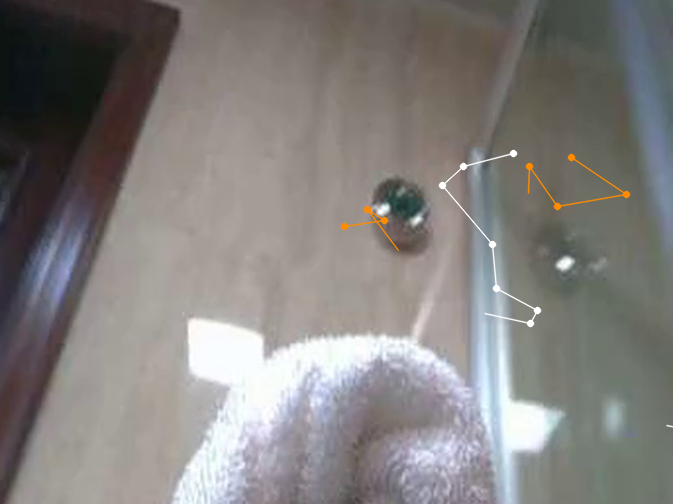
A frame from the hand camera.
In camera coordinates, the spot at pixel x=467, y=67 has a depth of 49.1 inches.
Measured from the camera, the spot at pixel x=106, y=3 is 44.6 inches away.
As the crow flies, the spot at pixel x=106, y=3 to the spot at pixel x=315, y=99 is 14.4 inches.
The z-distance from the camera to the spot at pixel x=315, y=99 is 44.6 inches.
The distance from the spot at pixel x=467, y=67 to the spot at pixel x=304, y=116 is 13.9 inches.
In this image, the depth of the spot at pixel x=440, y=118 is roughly 45.7 inches.
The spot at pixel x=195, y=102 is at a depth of 42.8 inches.
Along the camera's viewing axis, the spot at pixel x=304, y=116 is 43.5 inches out.
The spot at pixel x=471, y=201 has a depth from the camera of 41.5 inches.
